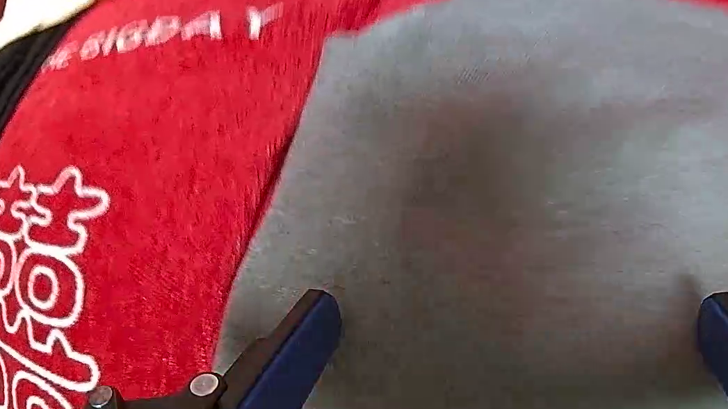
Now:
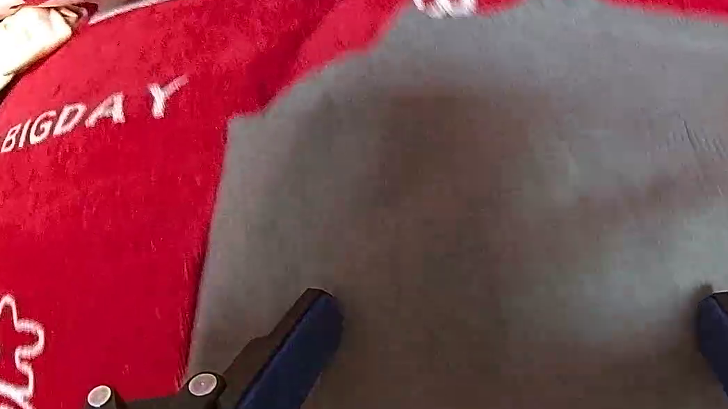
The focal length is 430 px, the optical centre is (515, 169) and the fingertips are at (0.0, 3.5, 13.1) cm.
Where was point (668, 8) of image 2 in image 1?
[695, 0]
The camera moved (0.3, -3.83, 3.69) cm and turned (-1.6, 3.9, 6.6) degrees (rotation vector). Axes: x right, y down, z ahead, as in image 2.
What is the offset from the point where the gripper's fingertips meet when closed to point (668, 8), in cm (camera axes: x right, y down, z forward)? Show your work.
Same point in image 1: (695, 0)
Lens distortion: too large to triangulate
Depth by eye ≈ 20.6 cm
Right of the camera ≈ 8.1 cm
Down from the camera ≈ -8.5 cm
Offset = (right, down, depth) - fingertips = (8.1, -8.5, 20.6) - (0.0, 3.5, 13.1) = (8.1, -12.0, 7.5) cm
Between the fingers? no
